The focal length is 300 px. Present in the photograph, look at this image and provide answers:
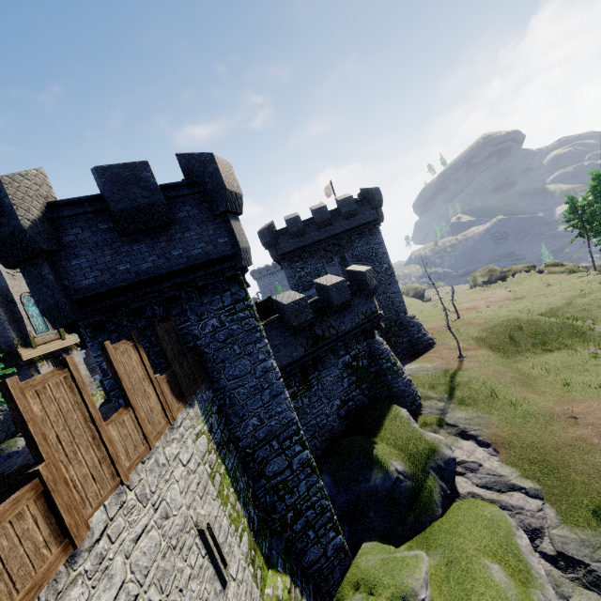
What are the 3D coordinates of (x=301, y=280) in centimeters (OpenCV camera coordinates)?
(13, -191, 2844)

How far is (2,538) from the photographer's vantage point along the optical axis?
9.96 ft

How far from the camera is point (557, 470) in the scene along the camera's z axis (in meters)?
13.0

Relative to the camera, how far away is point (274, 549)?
9.67m

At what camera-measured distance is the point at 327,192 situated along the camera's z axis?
38.7 meters

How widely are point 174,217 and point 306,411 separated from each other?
1272 centimetres

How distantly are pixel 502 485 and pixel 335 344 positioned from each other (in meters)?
10.1

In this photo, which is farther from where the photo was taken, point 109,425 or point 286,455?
point 286,455

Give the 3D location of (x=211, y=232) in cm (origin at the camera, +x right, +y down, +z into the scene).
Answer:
(-287, -220, 970)

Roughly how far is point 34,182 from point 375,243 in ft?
82.1

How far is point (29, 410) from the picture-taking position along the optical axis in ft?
12.2

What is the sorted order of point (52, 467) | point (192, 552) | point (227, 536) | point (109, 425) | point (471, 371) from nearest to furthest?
point (52, 467)
point (109, 425)
point (192, 552)
point (227, 536)
point (471, 371)

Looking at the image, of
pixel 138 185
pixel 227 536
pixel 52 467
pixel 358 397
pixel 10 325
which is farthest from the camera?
pixel 10 325

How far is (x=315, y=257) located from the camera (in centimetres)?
2828

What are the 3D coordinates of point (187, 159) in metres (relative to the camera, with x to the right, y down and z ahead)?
(-3.61, -4.50, 9.58)

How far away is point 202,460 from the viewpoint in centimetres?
745

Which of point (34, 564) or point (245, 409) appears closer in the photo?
point (34, 564)

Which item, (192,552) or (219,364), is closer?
(192,552)

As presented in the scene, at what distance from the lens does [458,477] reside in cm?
1446

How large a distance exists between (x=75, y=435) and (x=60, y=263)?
5352 mm

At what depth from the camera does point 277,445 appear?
10.7 meters

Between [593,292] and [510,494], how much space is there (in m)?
29.8

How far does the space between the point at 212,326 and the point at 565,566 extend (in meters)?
14.5
